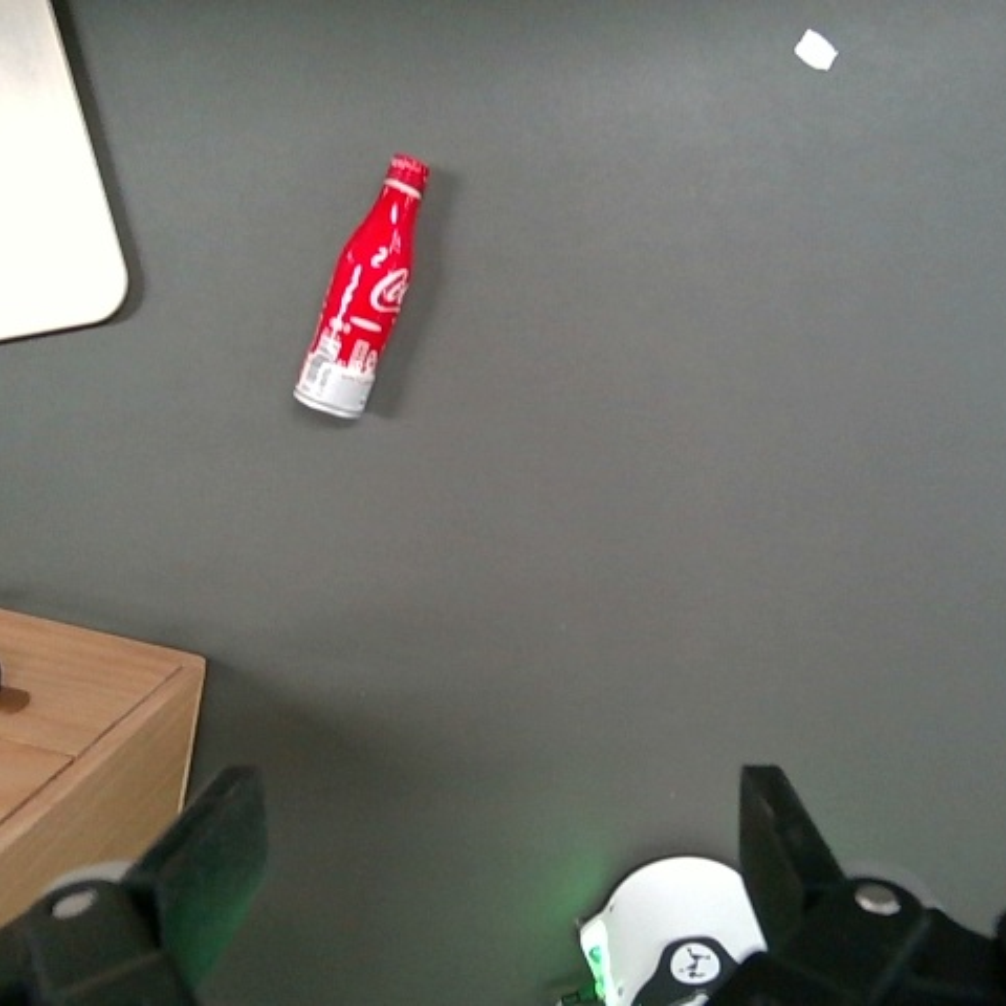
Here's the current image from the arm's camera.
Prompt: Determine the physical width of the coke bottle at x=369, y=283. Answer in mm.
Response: about 49 mm

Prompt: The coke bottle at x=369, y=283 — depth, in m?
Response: about 0.561 m

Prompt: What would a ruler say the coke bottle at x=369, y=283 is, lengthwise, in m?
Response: about 0.186 m

